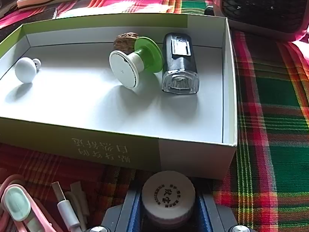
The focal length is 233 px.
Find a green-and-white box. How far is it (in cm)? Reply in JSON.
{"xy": [130, 146], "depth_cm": 11.9}
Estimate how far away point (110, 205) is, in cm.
12.5
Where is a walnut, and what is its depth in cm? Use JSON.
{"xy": [125, 41], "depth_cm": 19.4}
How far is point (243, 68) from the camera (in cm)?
20.1
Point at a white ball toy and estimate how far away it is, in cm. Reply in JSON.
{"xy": [25, 69], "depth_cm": 18.8}
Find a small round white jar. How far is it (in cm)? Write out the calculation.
Location: (168, 197)
Opposite edges: (168, 170), (168, 228)
Size in the image = 228 - 170 = 58 px
Real size: about 2.9 cm
Distance = focal length * real size / size in the image = 233 * 2.9 / 58 = 11.6 cm
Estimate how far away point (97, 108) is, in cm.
17.4
